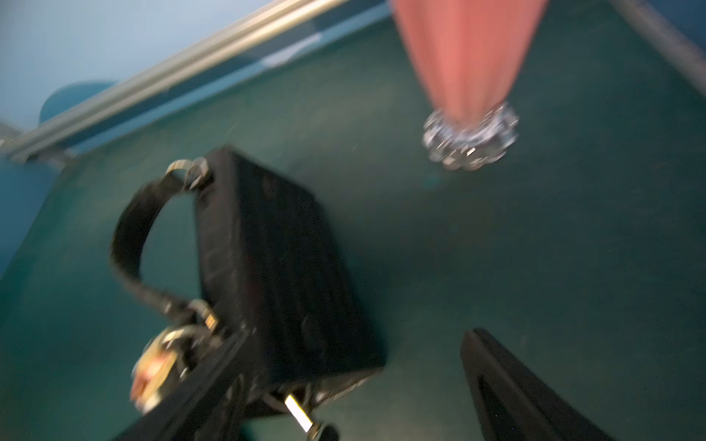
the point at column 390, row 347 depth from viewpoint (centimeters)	22.4
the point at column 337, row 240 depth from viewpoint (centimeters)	28.7
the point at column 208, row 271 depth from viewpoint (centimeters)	16.4
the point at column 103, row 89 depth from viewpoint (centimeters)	49.1
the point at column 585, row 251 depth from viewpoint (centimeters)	20.3
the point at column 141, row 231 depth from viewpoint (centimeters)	18.6
